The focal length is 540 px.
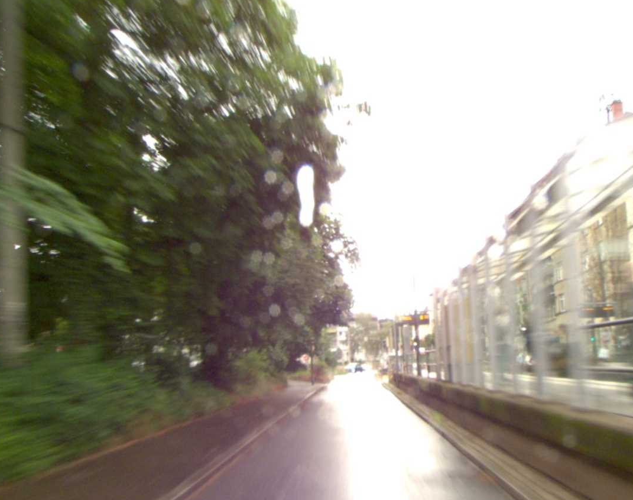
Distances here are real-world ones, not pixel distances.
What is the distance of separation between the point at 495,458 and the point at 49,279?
10007 mm

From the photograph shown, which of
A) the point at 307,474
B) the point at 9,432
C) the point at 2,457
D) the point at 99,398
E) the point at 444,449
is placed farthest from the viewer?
the point at 444,449

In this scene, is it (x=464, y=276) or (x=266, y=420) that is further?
(x=266, y=420)

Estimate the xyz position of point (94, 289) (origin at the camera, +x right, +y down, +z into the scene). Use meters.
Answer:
(-4.78, 0.91, 11.89)

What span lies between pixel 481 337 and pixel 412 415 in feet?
20.1

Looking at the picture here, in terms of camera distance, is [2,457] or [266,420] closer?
[2,457]

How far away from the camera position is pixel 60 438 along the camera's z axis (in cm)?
771

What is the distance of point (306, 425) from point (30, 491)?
7.71 m

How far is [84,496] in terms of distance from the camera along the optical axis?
6.34m

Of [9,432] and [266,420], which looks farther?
[266,420]

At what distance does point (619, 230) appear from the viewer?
3990 centimetres

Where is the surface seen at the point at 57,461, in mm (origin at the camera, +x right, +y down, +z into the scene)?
(-3815, 3083, 7560)

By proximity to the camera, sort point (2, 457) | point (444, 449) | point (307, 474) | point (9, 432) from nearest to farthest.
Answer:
point (2, 457)
point (9, 432)
point (307, 474)
point (444, 449)

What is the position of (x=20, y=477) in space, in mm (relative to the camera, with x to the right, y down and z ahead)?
(-3802, 2910, 6590)

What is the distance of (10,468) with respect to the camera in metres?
6.47

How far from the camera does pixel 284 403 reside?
1994 cm

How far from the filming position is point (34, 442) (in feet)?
24.1

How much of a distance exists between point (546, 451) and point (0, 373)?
773 centimetres

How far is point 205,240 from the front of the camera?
12.2m

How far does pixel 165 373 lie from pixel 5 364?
5.31 meters

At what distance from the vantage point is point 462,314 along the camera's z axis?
11.5 metres

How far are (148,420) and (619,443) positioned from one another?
32.6 feet

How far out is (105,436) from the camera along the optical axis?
9.12 meters
